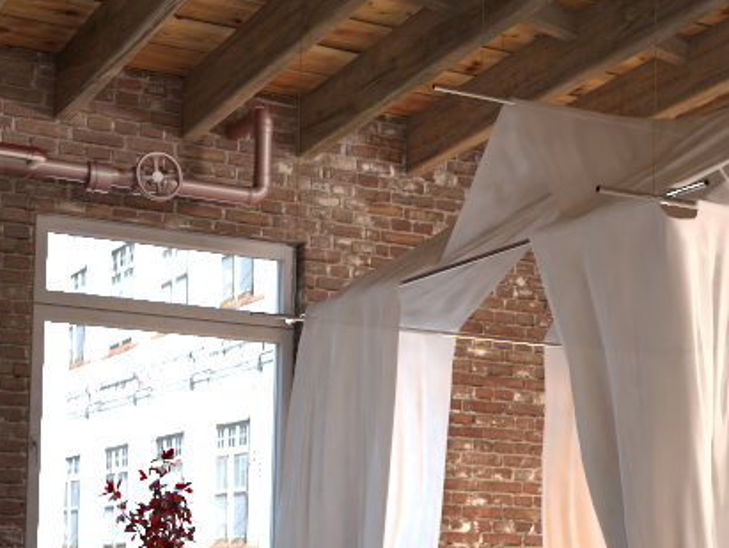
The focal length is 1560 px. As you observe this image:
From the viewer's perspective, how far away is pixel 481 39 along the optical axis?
6.23m

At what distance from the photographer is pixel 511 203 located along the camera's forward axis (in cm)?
551

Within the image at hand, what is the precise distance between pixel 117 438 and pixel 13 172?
124cm

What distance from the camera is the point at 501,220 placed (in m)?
5.56

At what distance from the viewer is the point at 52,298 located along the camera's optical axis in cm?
702

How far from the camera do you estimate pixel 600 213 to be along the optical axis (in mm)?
4344

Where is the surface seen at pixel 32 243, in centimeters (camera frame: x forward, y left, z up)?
(694, 144, 12)

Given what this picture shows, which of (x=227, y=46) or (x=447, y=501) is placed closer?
(x=227, y=46)

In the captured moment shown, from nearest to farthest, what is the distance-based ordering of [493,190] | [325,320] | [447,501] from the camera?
[493,190] < [325,320] < [447,501]

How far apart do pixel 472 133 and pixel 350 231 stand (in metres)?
0.79

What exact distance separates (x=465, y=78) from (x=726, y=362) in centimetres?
347

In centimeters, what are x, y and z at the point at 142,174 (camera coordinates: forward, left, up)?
(674, 93, 41)

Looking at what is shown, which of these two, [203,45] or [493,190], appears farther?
[203,45]

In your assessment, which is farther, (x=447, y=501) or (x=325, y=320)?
(x=447, y=501)

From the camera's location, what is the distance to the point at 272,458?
7.39m

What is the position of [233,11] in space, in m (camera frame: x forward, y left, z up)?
(6.67, 0.54, 1.06)

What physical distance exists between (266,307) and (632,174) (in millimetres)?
2950

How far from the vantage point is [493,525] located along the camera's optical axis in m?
7.78

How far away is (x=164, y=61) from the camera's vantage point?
7.20 m

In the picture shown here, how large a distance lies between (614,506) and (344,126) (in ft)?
10.8

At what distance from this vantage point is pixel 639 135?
513 centimetres

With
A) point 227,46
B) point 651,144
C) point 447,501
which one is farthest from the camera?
point 447,501

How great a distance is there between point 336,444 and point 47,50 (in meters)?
2.52
